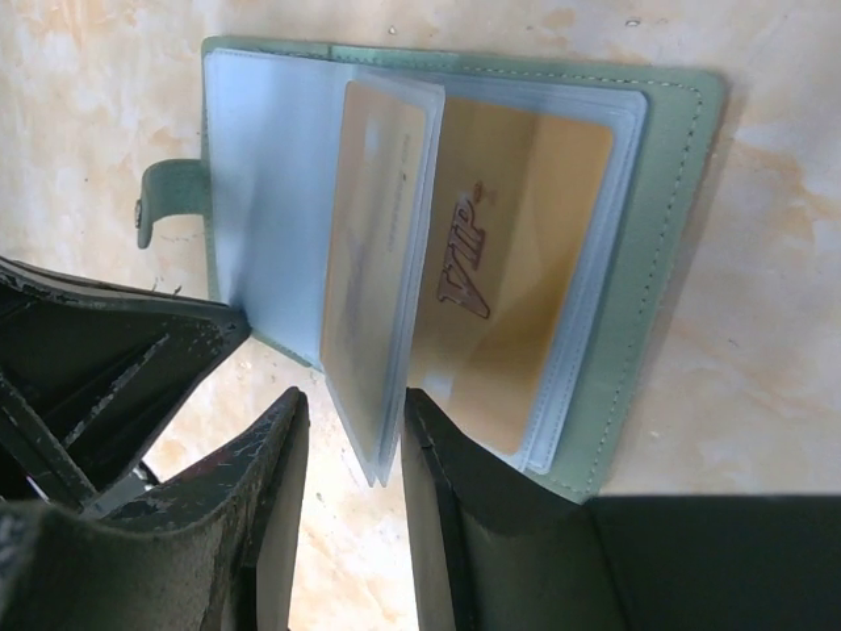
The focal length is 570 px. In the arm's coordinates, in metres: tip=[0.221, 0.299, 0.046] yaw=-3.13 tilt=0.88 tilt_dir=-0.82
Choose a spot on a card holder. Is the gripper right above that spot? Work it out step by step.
Card holder: at (678, 92)
Where the gripper would land: (375, 388)
Offset right in the image ≈ 0.061 m
Offset up in the image ≈ 0.073 m
Image right, in the arm's axes = (cos(yaw), sin(yaw)) = (cos(-3.13), sin(-3.13)) = (-1.000, -0.012)
Image up, in the arm's axes = (-sin(yaw), cos(yaw)) = (0.012, -1.000)
Move = offset right * image right + offset up * image up = 0.061 * (-1.000, -0.012) + 0.073 * (0.012, -1.000) = (-0.060, -0.074) m
Target = tip + move = (0.221, 0.299) + (-0.060, -0.074) = (0.161, 0.225) m
Distance to move = sqrt((-0.060)^2 + (-0.074)^2) = 0.095 m
Lined up (within 0.02 m)? 0.095 >= 0.02, so no
